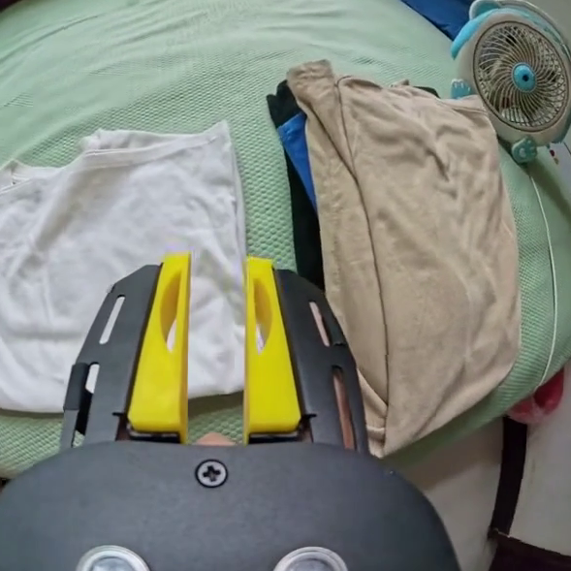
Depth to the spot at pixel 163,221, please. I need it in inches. approximately 10.4 inches
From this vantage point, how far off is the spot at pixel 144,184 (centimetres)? approximately 26.8 centimetres
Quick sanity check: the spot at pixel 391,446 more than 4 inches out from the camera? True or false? true
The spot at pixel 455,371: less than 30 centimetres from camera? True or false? true
